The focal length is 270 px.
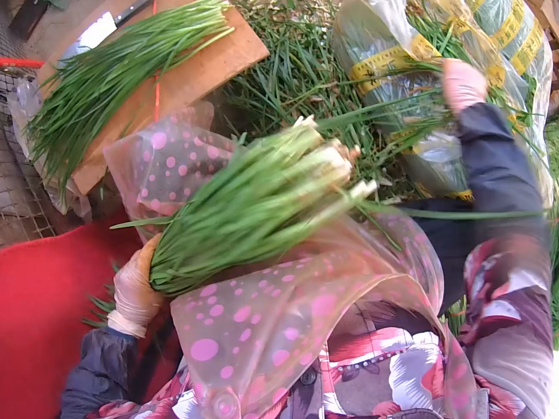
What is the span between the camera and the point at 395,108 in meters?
0.440

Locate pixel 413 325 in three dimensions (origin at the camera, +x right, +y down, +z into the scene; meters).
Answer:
(0.114, 0.101, 0.193)

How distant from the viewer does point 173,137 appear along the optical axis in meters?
0.327

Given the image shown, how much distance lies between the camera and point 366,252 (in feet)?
1.133

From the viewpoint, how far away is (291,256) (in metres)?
0.378

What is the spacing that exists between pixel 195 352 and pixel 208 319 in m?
0.042

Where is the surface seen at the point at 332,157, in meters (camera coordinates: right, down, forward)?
(0.053, -0.051, 0.256)

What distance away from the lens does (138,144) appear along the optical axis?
1.057ft

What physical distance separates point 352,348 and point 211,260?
0.563ft

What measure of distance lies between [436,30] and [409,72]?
12.8cm

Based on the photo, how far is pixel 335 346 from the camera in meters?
0.185

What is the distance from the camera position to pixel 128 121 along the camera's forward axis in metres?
0.414

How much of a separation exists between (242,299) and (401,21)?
469mm

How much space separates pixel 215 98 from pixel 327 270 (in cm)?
55.1

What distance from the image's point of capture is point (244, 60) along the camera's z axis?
40.6 centimetres

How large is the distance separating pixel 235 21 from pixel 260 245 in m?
0.400

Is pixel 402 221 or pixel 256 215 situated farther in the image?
pixel 402 221

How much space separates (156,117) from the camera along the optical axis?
0.412 metres

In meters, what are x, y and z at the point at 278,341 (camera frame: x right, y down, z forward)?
(-0.001, 0.103, 0.190)
